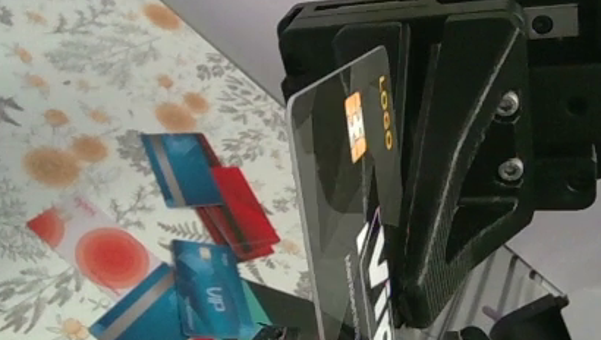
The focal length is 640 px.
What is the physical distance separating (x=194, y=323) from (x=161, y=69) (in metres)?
0.299

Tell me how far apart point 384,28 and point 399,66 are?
0.048 feet

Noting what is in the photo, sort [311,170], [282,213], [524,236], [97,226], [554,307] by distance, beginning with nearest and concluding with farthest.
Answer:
[311,170], [554,307], [97,226], [282,213], [524,236]

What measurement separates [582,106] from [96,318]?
0.361 m

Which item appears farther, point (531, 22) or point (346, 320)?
point (531, 22)

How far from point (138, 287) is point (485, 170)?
14.04 inches

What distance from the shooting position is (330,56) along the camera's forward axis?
18.3 centimetres

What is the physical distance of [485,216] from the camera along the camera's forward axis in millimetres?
170

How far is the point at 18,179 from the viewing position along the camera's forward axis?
1.601 feet

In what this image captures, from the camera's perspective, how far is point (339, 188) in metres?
0.098

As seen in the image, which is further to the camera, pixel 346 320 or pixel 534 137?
pixel 534 137

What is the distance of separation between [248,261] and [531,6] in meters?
0.411

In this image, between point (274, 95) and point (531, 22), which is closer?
point (531, 22)

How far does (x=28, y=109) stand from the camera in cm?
54.0

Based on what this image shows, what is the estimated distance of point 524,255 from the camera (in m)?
0.782

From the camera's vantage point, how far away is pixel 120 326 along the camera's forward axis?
449 millimetres

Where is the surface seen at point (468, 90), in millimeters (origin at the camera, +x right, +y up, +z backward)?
(40, 19, -147)

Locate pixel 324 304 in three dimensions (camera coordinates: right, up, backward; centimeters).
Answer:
(0.4, -1.9, -9.3)

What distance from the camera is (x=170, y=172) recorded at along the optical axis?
0.575 m

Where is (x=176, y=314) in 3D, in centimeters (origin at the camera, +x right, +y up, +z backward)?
(-8.8, -10.4, -47.8)

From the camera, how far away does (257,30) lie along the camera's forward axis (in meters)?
0.805

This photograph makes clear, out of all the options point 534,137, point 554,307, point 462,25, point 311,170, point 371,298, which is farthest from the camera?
point 554,307

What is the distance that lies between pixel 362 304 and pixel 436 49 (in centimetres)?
8.4
